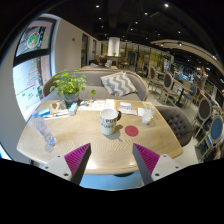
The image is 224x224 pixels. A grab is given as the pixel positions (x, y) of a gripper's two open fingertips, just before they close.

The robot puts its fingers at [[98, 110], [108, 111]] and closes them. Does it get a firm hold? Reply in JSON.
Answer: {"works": false, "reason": "finger_hits_object"}

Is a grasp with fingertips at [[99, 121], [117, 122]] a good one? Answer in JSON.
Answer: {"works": true}

